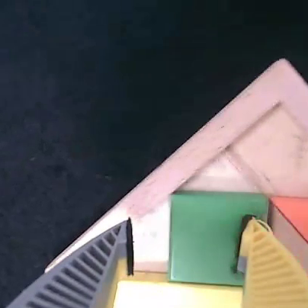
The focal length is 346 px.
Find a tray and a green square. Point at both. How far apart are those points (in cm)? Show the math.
Tray: pixel (218, 129), depth ≈ 11.8 cm
Green square: pixel (210, 239), depth ≈ 12.9 cm
Difference across the image ≈ 3.9 cm
Depth difference = 12.9 − 11.8 = 1.1 cm
Distance = √(difference across the image² + depth difference²) = √(3.9² + 1.1²) = 4.1 cm
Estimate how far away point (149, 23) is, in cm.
11.7
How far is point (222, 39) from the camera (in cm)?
11.6
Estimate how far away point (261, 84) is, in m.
0.113
